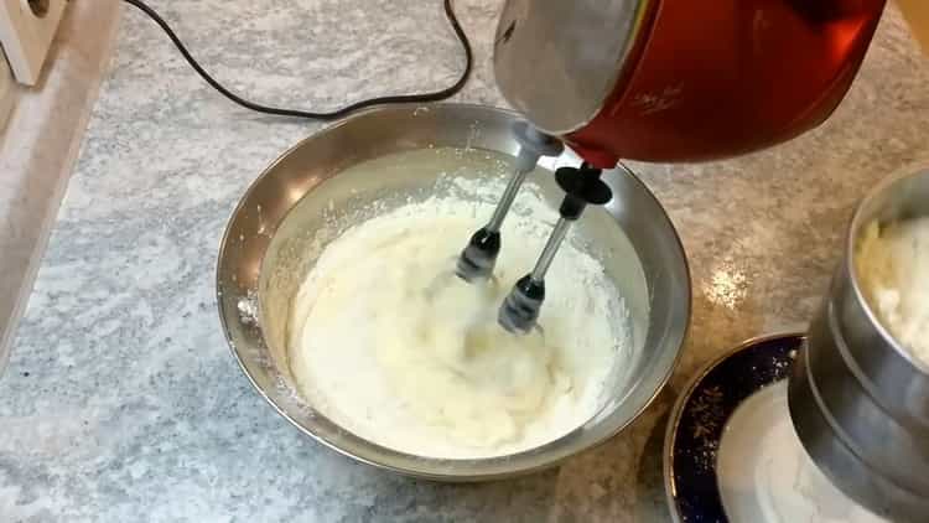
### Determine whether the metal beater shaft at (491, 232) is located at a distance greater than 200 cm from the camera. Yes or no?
No

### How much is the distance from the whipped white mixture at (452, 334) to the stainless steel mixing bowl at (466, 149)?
11.6 cm

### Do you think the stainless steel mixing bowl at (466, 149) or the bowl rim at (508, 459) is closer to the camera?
The bowl rim

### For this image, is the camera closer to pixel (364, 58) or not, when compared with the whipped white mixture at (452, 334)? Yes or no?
No

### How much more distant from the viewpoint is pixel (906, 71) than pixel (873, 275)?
34.3 cm

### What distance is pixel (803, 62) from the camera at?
67.3 cm

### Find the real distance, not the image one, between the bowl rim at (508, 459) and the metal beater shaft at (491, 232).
14.6 cm

